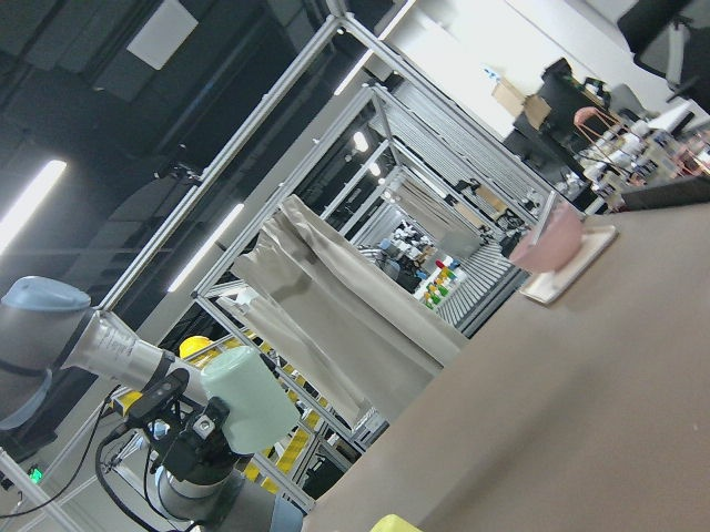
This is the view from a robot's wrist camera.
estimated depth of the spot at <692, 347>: 0.55m
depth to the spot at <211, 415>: 0.48m
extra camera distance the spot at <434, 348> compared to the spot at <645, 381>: 1.41m
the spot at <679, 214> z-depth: 0.87m
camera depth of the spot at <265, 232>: 2.15m
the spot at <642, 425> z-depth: 0.52m
